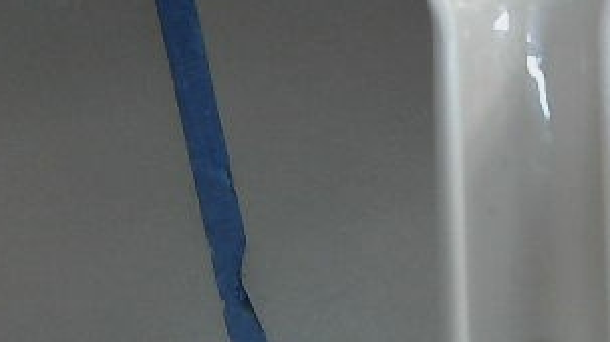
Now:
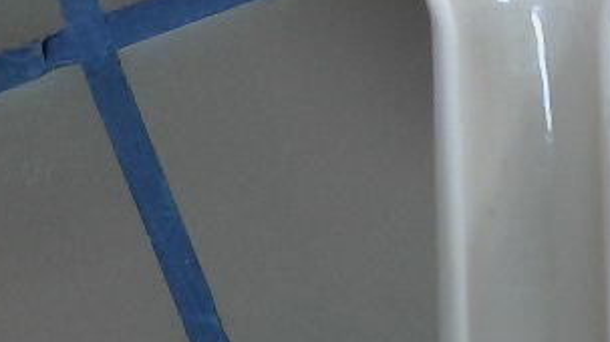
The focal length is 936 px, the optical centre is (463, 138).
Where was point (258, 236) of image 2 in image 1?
[284, 103]
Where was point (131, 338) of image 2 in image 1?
[140, 179]
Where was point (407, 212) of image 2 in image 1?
hidden
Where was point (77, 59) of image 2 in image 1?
out of view
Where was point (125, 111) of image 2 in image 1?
out of view
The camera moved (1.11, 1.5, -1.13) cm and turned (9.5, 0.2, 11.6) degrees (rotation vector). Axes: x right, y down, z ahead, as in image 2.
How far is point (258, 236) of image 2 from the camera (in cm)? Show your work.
Same point in image 1: (284, 103)
Lens distortion: small
Without the rotation = (284, 103) rotated by (-9.5, -0.2, -11.6) degrees = (291, 296)
Shift in y = 296 - 236 = 60 px
Pixels from centre = 296 - 138 = 158 px
Depth = (focal length × move down - pixels from centre × move ahead) / shift = (936 × 1.5 - 158 × (-1.13)) / 60 = (1404 - (-178.54)) / 60 = 1582.54 / 60 = 26.4 cm
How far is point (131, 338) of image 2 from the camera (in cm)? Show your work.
Same point in image 1: (140, 179)
Lens distortion: small
Without the rotation = (140, 179) rotated by (-9.5, -0.2, -11.6) degrees = (159, 403)
Shift in y = 403 - 338 = 65 px
Pixels from centre = 403 - 138 = 265 px
Depth = (focal length × move down - pixels from centre × move ahead) / shift = (936 × 1.5 - 265 × (-1.13)) / 65 = (1404 - (-299.45)) / 65 = 1703.45 / 65 = 26.2 cm
